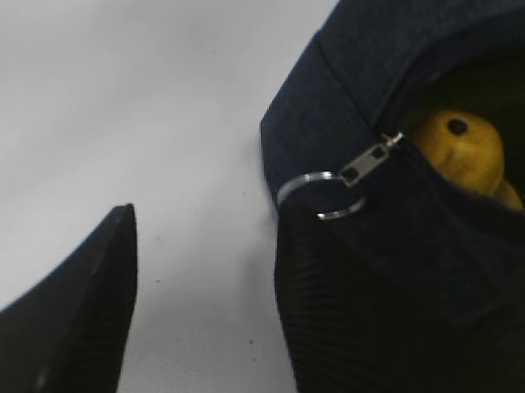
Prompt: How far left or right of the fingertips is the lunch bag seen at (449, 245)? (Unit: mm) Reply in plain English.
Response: Lining my fingers up with the lunch bag seen at (449, 245) takes a sideways move of 66 mm right.

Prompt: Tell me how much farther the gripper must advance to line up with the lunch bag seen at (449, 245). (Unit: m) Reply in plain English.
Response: To be level with the lunch bag seen at (449, 245), the gripper must still advance 0.009 m.

